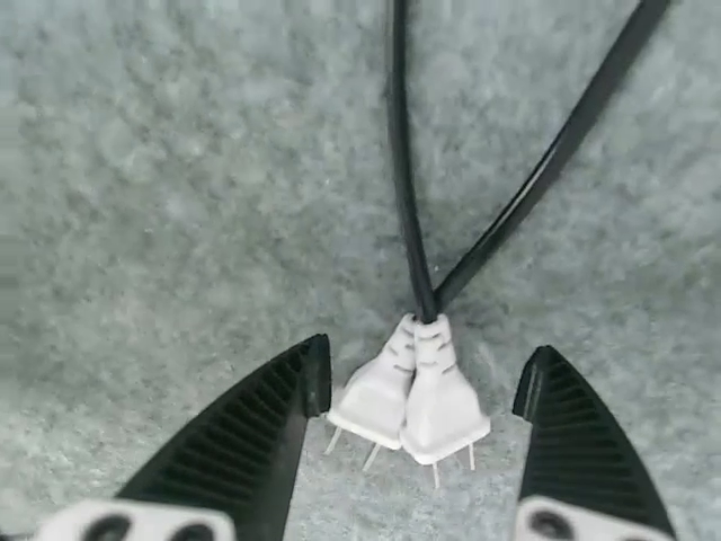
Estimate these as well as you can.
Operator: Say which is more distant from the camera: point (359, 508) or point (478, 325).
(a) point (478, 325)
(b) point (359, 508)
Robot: b
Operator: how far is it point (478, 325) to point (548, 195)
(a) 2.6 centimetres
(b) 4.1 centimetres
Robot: b
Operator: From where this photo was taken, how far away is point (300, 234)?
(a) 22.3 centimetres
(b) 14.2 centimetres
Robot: b
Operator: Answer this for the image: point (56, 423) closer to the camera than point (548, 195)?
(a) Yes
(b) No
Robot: b
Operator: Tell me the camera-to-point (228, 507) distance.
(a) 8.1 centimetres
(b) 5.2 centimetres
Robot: a
